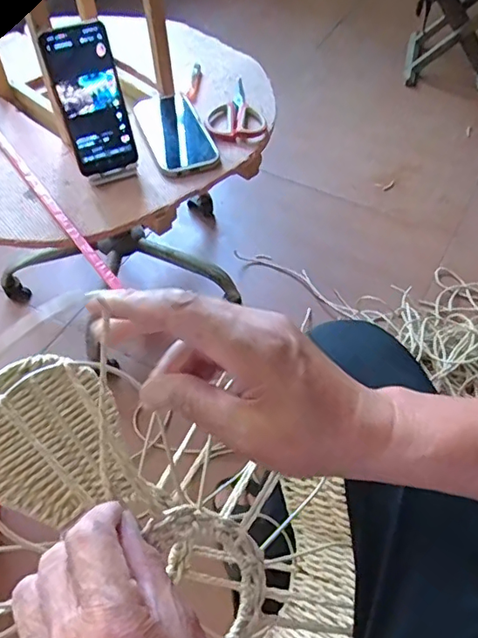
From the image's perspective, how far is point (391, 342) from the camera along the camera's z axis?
0.468 metres

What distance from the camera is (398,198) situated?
1.168m

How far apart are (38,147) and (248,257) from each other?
51.9cm

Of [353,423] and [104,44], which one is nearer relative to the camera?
[353,423]

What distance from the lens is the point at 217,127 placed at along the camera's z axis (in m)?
0.730

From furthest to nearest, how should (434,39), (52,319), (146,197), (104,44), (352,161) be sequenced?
(434,39) > (352,161) > (52,319) > (146,197) > (104,44)

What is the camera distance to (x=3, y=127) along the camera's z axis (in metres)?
0.739

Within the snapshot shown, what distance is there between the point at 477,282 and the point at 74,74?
835mm

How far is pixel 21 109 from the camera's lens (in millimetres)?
787

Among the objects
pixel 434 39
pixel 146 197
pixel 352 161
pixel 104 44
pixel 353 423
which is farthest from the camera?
pixel 434 39

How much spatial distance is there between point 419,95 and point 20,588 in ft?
4.611

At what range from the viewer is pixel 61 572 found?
266mm

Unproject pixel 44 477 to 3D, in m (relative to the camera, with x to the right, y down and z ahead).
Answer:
(-0.150, 0.123, 0.407)

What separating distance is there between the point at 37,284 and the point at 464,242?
2.918 ft

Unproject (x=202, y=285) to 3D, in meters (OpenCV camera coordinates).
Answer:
(-0.070, -0.064, 1.023)

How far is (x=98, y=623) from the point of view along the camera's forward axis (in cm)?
24.0

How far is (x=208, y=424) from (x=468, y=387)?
74.9 cm

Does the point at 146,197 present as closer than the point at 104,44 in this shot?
No

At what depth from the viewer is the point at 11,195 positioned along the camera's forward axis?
661 millimetres

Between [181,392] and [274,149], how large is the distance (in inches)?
44.27

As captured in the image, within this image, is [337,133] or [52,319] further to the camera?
[337,133]

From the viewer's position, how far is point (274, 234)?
1.146 m

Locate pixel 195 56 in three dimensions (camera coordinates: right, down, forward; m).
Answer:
(-0.068, -0.415, 0.838)
